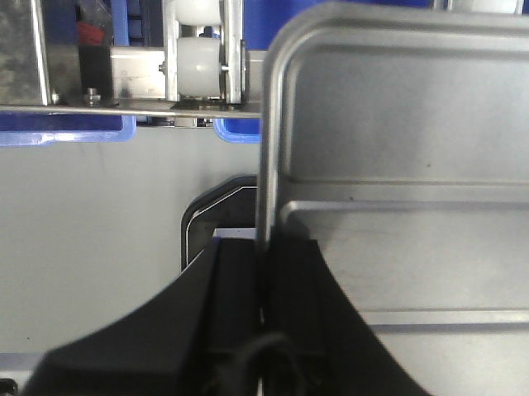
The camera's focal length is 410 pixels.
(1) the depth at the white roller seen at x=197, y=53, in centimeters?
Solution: Estimated at 22.2 cm.
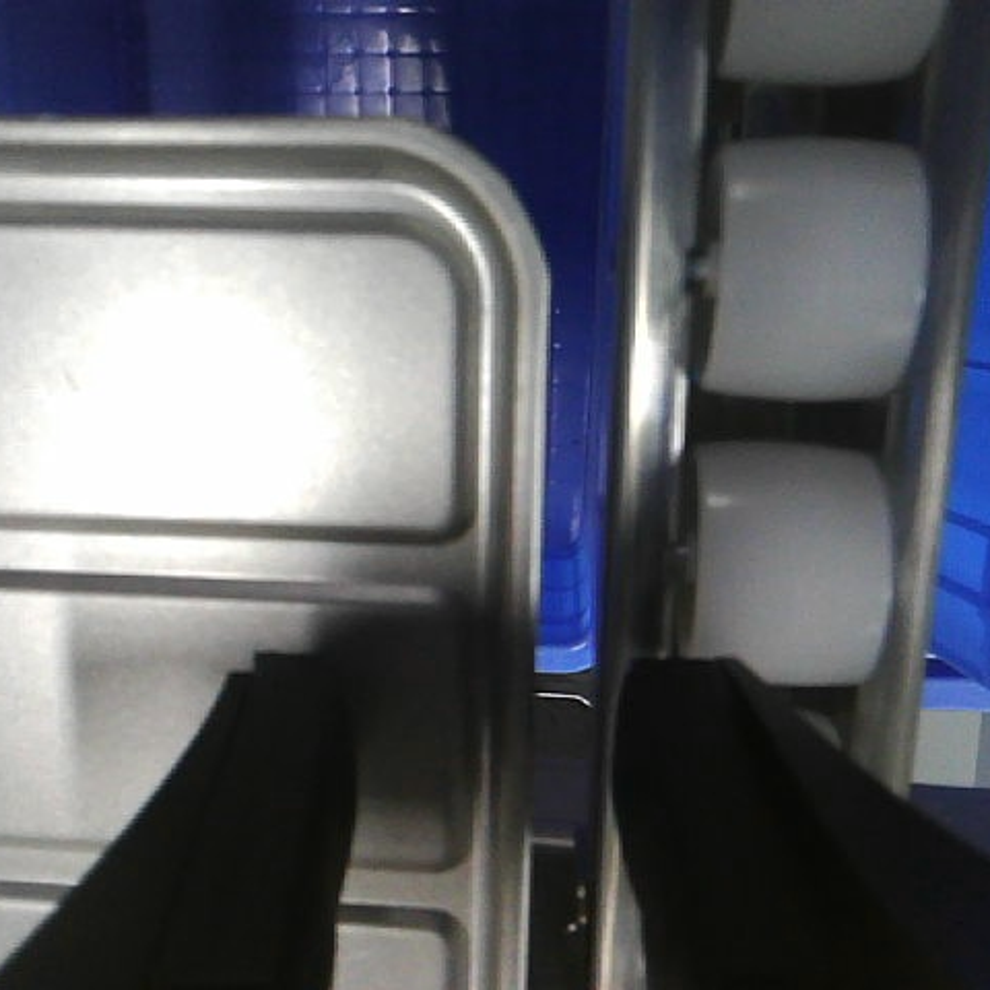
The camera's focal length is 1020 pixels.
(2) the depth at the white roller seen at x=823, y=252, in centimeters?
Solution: Estimated at 11.7 cm.
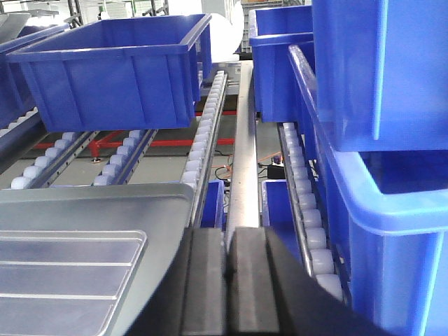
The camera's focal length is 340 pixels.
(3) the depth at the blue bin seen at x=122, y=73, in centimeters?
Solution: Estimated at 64.9 cm.
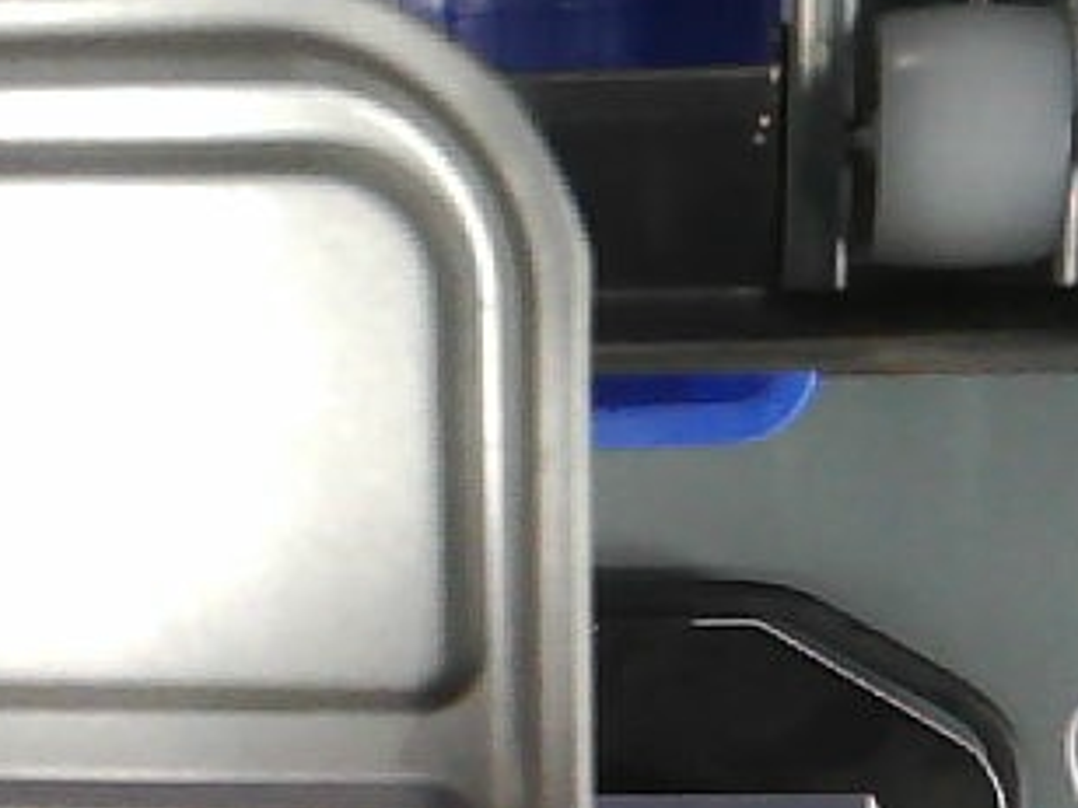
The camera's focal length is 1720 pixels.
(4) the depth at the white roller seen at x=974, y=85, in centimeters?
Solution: Estimated at 19.9 cm.
